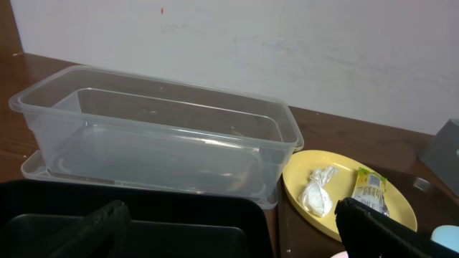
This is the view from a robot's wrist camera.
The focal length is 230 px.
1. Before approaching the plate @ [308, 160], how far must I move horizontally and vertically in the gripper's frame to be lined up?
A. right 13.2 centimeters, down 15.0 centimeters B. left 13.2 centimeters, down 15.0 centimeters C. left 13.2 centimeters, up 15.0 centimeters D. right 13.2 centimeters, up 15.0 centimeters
A
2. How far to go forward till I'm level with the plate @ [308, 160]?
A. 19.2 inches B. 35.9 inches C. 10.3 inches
C
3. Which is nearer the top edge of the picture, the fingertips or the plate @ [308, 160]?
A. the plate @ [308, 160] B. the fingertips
A
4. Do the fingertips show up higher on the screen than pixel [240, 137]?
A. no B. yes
A
